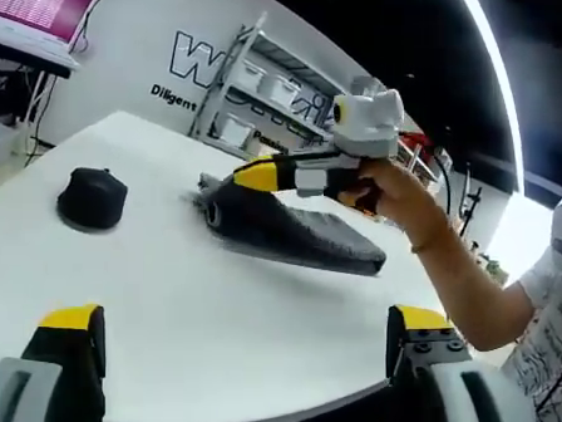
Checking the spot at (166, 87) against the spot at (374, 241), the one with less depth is the spot at (374, 241).
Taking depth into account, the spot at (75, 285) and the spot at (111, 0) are 2.97 m apart.
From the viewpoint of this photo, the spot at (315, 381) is 0.16 m away.
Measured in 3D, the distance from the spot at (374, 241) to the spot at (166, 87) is 2.48 m.
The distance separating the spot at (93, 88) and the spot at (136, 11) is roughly 0.91 m.
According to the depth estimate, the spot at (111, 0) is 1.57 m from the camera.
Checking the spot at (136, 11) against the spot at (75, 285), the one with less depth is the spot at (75, 285).
